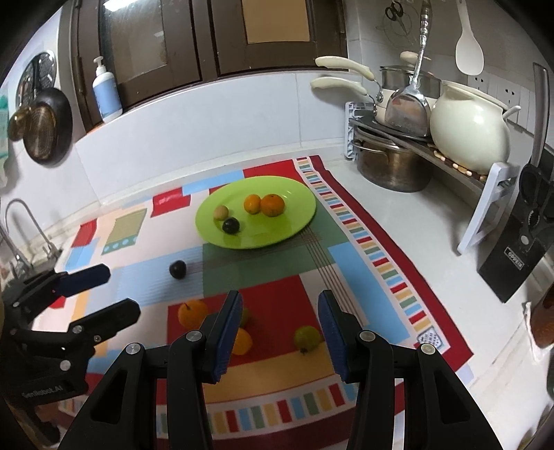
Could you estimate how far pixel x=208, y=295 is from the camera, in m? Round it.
0.27 m
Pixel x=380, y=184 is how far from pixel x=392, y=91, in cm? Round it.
21 cm
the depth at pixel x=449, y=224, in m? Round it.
0.32 m
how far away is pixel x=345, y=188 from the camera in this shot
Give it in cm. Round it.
44 cm
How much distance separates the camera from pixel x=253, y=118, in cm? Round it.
44 cm
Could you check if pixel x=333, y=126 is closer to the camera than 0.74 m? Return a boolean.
True
